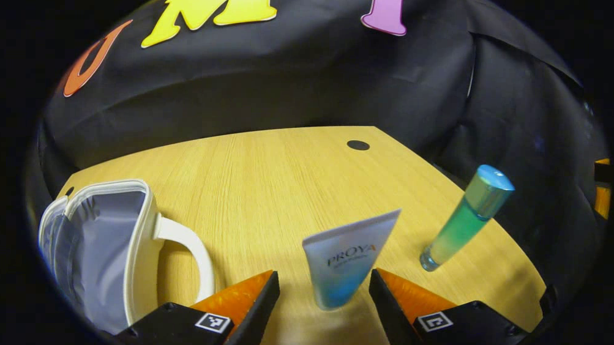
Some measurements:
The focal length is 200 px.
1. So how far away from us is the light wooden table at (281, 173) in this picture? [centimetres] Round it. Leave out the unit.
33
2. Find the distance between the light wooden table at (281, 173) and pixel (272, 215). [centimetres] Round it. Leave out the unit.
11
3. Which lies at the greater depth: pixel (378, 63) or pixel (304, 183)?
pixel (378, 63)
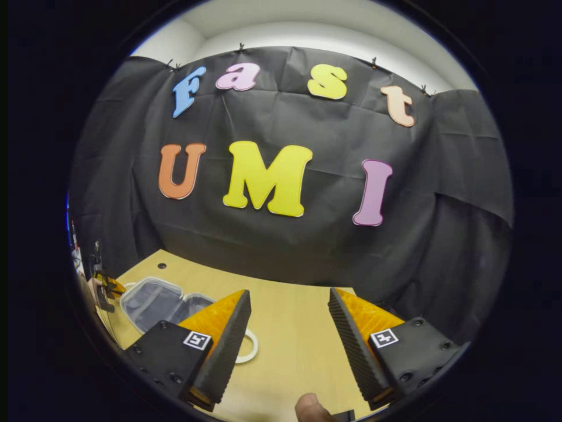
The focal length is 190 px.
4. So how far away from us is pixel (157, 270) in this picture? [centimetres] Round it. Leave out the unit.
72
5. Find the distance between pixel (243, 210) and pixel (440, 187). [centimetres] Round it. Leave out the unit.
97
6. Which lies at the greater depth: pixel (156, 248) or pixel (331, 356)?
pixel (156, 248)
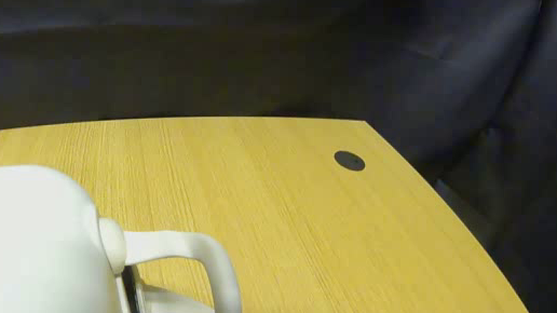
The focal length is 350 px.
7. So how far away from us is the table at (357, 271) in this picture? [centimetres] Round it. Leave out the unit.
37
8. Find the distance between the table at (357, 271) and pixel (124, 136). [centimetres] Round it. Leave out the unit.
38
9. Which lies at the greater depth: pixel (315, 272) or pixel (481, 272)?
pixel (481, 272)
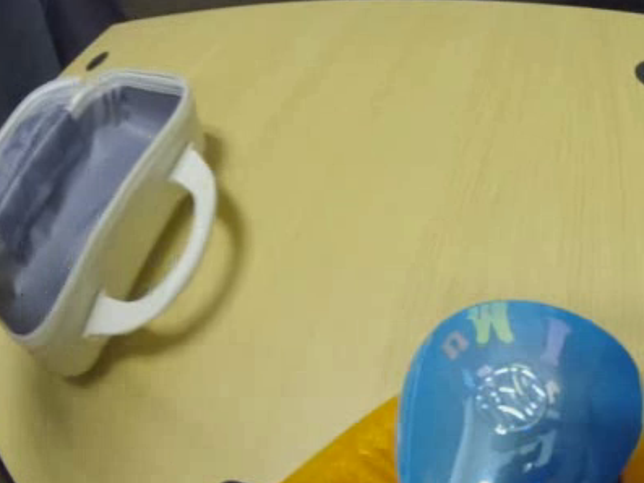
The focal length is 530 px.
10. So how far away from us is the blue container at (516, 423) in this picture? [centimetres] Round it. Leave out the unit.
8
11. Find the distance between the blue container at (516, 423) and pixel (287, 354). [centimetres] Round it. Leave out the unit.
23
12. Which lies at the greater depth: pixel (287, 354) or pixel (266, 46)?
pixel (266, 46)
